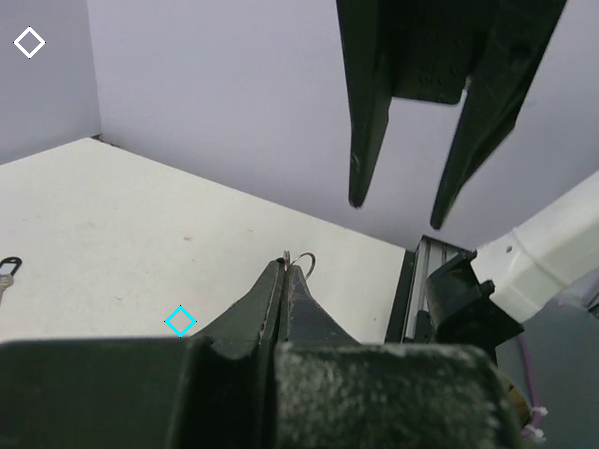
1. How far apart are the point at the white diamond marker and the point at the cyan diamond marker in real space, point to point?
Approximately 56.5 cm.
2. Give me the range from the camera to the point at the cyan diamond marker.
It's roughly 43.0 cm from the lens.
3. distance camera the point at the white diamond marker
It's 61.9 cm away.
